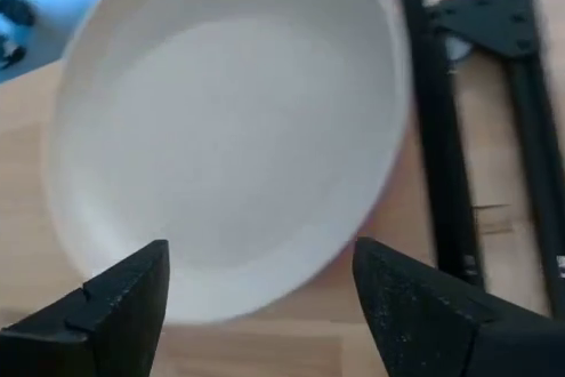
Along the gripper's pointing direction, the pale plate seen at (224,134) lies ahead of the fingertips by 12 centimetres.
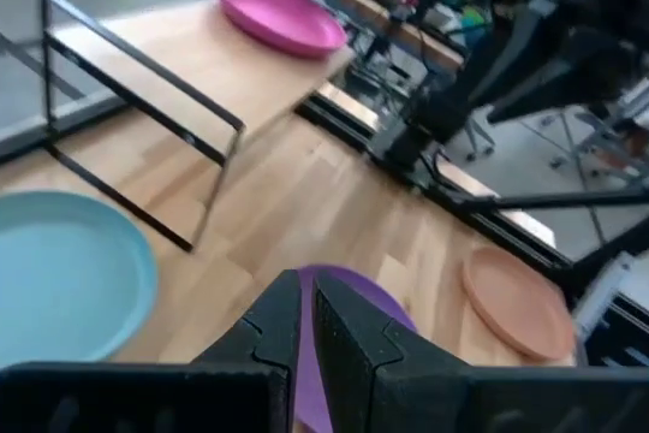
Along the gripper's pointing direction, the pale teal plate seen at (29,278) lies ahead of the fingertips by 20 centimetres.
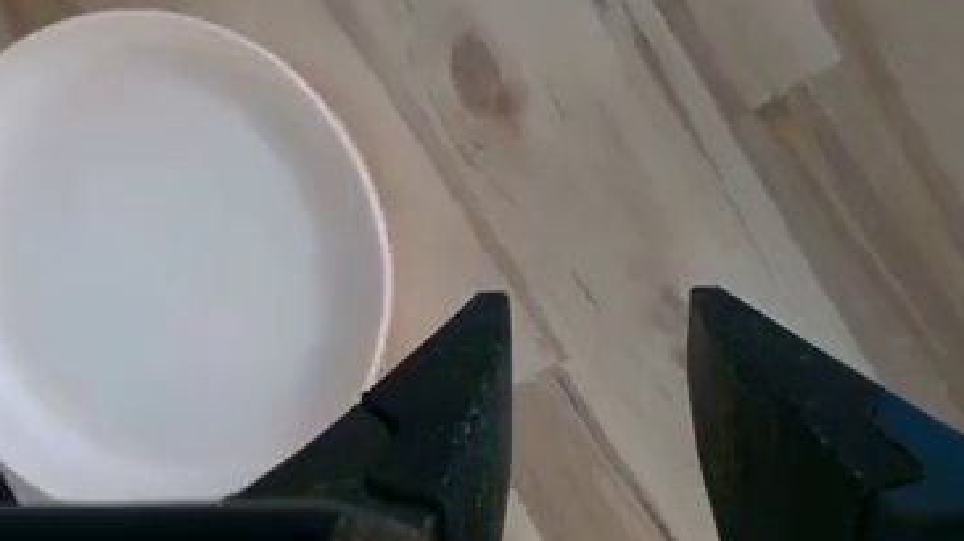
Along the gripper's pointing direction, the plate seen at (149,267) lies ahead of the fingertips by 20 centimetres.
